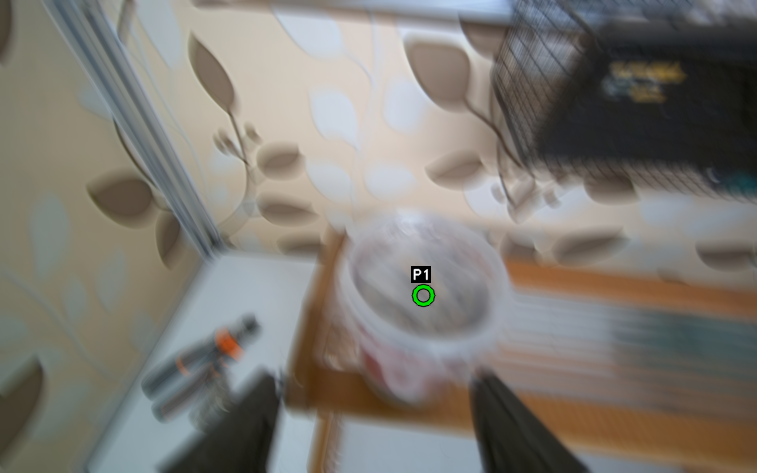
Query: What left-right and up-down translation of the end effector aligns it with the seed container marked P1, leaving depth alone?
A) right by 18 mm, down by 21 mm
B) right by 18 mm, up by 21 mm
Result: B)
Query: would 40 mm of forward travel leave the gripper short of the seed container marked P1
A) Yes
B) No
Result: B)
